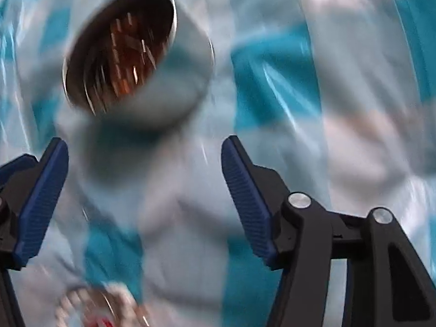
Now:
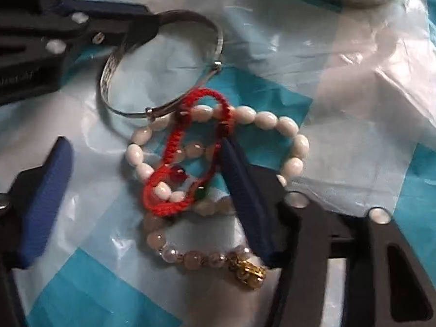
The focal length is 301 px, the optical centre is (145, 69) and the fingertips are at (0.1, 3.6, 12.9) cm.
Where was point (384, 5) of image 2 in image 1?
[194, 108]
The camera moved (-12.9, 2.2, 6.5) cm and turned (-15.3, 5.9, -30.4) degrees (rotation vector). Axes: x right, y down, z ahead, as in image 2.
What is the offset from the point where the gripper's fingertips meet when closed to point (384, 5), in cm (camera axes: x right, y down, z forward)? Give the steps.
Same point in image 1: (194, 108)
Lens distortion: too large to triangulate
Estimated depth ≈ 12.5 cm
Right of the camera ≈ 13.3 cm
Down from the camera ≈ -3.6 cm
Offset = (right, down, depth) − fingertips = (13.3, -3.6, 12.5) − (0.1, 3.6, 12.9) = (13.2, -7.2, -0.4) cm
Between the fingers? no
